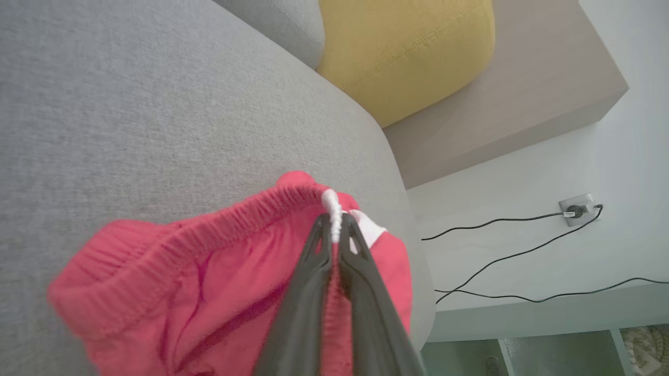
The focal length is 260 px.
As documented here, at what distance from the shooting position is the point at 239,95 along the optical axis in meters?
0.22

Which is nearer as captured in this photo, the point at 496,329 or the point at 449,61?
the point at 449,61

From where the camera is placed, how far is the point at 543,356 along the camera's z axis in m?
0.79

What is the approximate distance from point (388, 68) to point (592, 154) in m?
0.74

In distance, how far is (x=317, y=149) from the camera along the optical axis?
296 mm

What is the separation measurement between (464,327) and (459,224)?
0.36 meters

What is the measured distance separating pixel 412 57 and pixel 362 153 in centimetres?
31.7

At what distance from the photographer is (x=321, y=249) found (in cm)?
8.7

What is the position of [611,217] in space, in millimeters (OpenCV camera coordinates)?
(838, 56, 729)

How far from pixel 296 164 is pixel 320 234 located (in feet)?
0.54

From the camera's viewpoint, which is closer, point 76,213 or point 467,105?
point 76,213

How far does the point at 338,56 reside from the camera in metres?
0.63

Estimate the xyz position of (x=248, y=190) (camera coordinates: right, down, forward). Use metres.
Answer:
(-0.064, -0.007, 0.190)

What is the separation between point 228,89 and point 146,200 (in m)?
0.12

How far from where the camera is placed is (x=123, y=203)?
0.12 m

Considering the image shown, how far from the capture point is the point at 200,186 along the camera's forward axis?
160mm

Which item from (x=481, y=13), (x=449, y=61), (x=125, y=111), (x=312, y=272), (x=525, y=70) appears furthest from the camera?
(x=525, y=70)

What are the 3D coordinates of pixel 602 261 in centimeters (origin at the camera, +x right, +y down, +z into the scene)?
(80.6, 19.0, 72.6)

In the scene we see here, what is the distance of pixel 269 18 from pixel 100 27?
1.249 feet

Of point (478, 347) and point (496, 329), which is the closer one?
point (496, 329)

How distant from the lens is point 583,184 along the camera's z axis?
2.567 ft

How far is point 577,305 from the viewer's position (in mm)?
676

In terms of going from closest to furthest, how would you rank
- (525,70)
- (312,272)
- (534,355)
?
(312,272)
(525,70)
(534,355)
